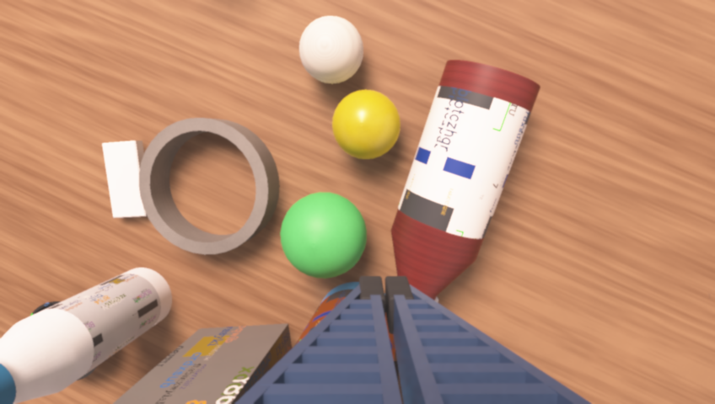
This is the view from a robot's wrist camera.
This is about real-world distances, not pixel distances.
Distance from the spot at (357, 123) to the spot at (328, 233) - 67 millimeters
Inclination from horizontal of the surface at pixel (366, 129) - 11°
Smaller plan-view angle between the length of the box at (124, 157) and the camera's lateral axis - 86°
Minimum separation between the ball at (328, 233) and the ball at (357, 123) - 26 millimeters
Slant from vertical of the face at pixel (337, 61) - 54°
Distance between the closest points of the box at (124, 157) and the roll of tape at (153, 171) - 8 millimeters
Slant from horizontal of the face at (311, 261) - 23°
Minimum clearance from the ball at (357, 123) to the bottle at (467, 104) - 14 millimeters
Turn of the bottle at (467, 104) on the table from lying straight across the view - 73°
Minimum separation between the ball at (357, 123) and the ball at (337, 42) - 10 millimeters
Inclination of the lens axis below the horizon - 78°
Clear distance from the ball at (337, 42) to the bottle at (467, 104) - 50 millimeters
